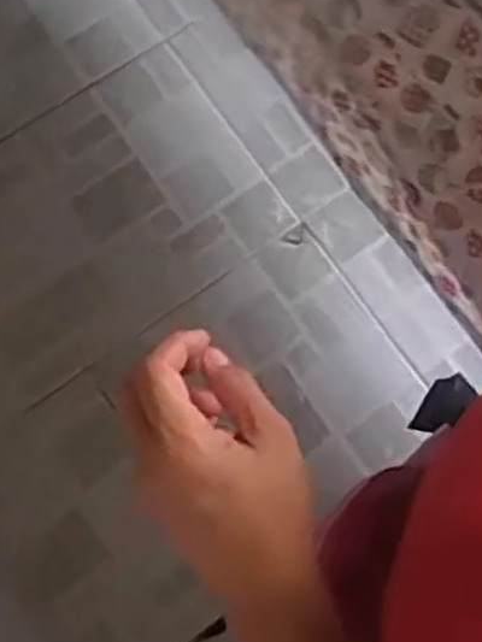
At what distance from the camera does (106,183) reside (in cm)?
138.7

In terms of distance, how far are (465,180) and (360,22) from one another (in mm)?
202

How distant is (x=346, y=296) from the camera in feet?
4.513

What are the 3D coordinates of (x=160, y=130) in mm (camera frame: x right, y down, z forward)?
(-131, -309, 1436)

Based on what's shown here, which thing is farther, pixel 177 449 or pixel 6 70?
pixel 6 70

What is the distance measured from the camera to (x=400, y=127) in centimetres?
94.2

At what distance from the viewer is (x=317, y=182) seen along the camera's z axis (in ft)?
4.593

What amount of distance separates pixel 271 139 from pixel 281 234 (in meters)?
0.160

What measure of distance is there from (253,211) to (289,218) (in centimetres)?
5.8

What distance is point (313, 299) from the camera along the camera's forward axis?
1373 millimetres

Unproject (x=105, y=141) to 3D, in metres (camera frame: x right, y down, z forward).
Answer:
(-0.218, -0.288, 1.425)

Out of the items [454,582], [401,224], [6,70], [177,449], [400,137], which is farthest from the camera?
[6,70]

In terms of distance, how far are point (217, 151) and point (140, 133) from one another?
0.129 metres

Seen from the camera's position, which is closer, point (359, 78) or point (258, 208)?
point (359, 78)

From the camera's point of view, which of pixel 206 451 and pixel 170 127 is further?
pixel 170 127

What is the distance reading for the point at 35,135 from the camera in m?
1.389

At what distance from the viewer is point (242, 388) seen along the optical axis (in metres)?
0.438

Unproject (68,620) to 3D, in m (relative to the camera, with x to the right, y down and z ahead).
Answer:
(-0.237, 0.410, 1.335)

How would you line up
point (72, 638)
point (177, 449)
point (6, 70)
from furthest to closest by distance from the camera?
point (6, 70)
point (72, 638)
point (177, 449)

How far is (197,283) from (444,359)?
39.9 cm

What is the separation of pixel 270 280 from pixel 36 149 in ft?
1.361

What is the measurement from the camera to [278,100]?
55.38 inches

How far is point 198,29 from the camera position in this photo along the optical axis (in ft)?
4.745
